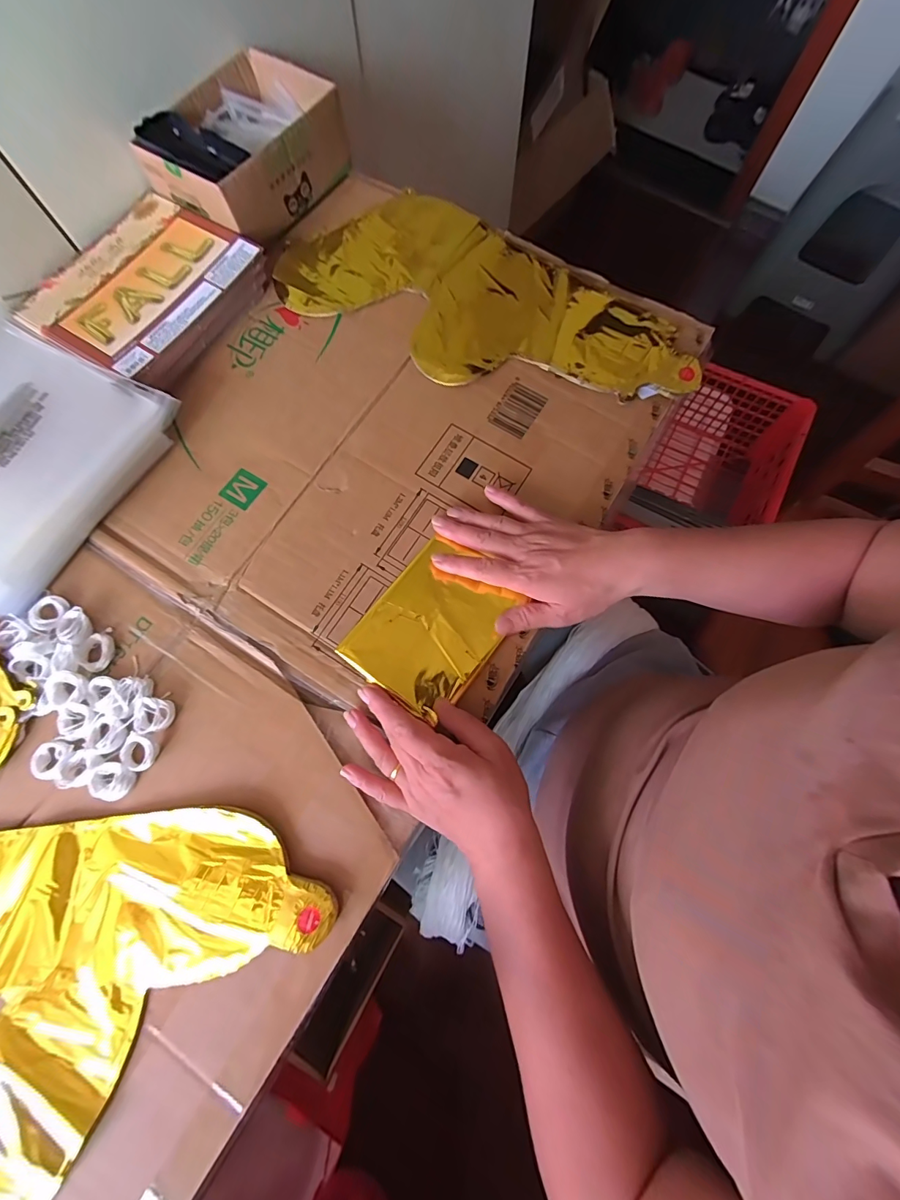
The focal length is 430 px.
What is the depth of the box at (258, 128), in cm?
46.2
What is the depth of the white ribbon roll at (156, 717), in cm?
33.7
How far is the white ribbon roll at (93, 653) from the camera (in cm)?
35.2
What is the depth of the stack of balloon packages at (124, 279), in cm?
44.1
